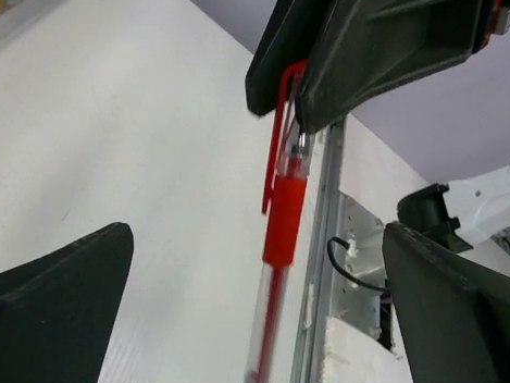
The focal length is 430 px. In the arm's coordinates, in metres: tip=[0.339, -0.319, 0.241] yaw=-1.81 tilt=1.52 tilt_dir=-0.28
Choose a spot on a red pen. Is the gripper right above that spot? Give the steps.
Red pen: pixel (283, 219)
Going straight down, the gripper lands at: (51, 362)
Offset right in the picture ≈ -0.007 m, after correcting for the viewing angle (in raw pixels, the point is right of the landing spot)
Offset up in the picture ≈ -0.007 m, after correcting for the viewing angle (in raw pixels, the point is above the landing spot)
Picture right, in the arm's axes = (cos(yaw), sin(yaw)) = (cos(-1.81), sin(-1.81)) = (-0.237, -0.972)
Picture up, in the arm's axes = (-sin(yaw), cos(yaw)) = (0.972, -0.237)
Move = offset right * picture right + offset up * picture up = -0.007 * (-0.237, -0.972) + (-0.007) * (0.972, -0.237) = (-0.005, 0.008) m
Goal = tip + move = (0.339, -0.319) + (-0.005, 0.008) = (0.334, -0.311) m
Length of the move = sqrt((-0.005)^2 + 0.008^2) = 0.009 m
Lined up (within 0.02 m)? 0.009 < 0.02, so yes
